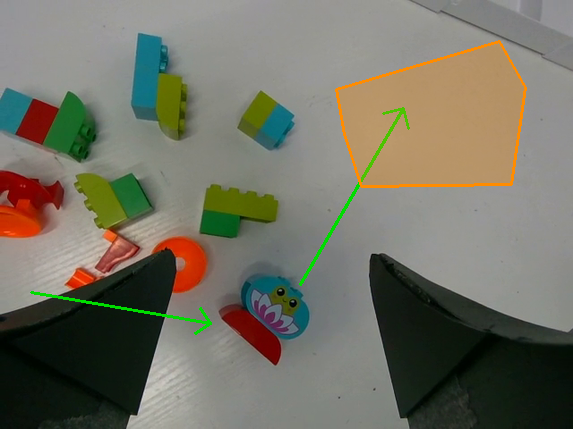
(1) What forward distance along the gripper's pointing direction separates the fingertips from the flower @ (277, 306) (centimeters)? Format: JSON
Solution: {"estimate_cm": 5.1}
